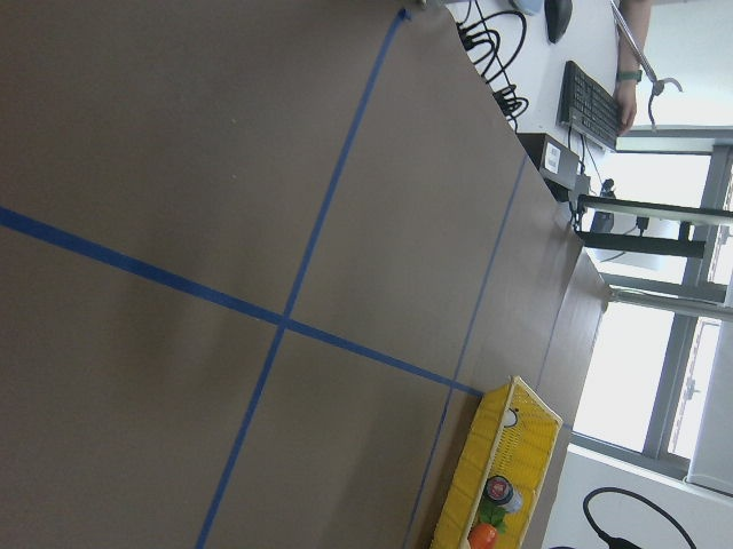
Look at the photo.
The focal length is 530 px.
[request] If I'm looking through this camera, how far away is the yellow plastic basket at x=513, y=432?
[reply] 102.6 centimeters.
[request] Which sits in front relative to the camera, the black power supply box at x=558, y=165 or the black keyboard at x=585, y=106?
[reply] The black power supply box.
